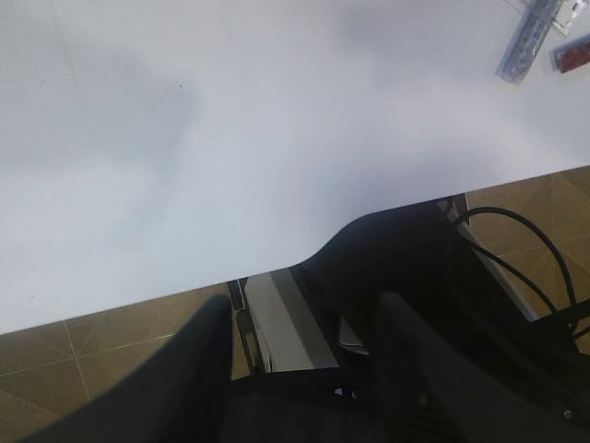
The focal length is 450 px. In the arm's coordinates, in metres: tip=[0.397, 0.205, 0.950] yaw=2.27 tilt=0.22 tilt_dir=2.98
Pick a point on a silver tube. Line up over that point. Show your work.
Silver tube: pixel (525, 56)
Where the gripper would land: (253, 193)
Error right in the picture ≈ 0.178 m
Error up in the picture ≈ 0.088 m
Picture right, in the arm's axes = (cos(yaw), sin(yaw)) = (cos(2.27), sin(2.27)) = (-0.644, 0.765)
Picture up, in the arm's axes = (-sin(yaw), cos(yaw)) = (-0.765, -0.644)
Move = error right * picture right + error up * picture up = 0.178 * (-0.644, 0.765) + 0.088 * (-0.765, -0.644) = (-0.182, 0.079) m
New position = tip + move = (0.397, 0.205) + (-0.182, 0.079) = (0.215, 0.284) m
Length of the move = sqrt((-0.182)^2 + 0.079^2) = 0.198 m
Lined up before the move (within 0.02 m)? 0.198 >= 0.02, so no
